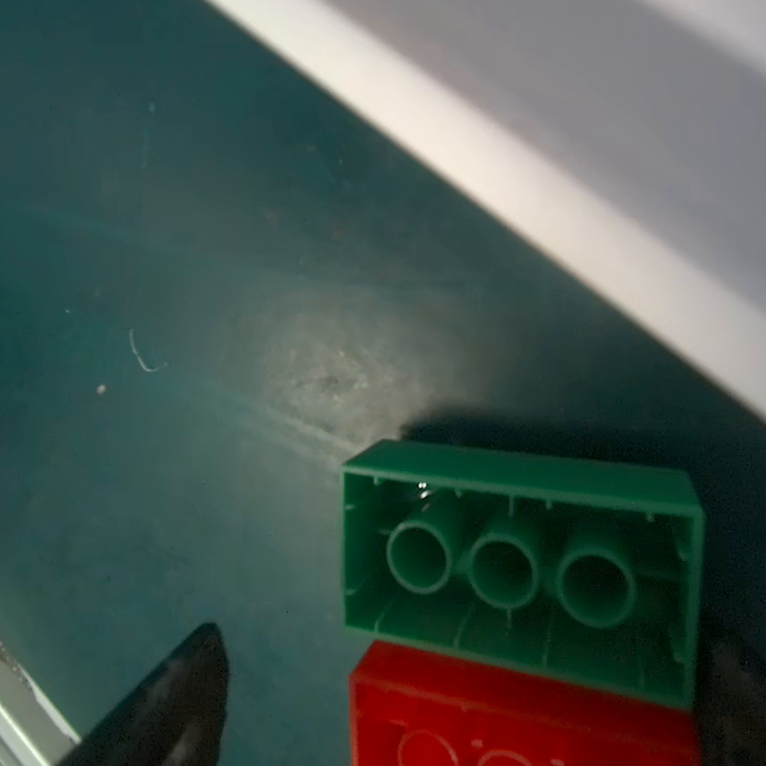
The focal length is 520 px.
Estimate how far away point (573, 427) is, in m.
0.109
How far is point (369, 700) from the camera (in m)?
0.102
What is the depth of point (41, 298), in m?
0.154
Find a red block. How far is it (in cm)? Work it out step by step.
Pixel: (500, 760)
Opposite edges: (352, 747), (697, 747)
Size in pixels = 697 − 352 = 345 px
Real size ≈ 6.3 cm
Depth = focal length × real size ÷ size in pixels = 520 × 6.3 ÷ 345 = 9.5 cm
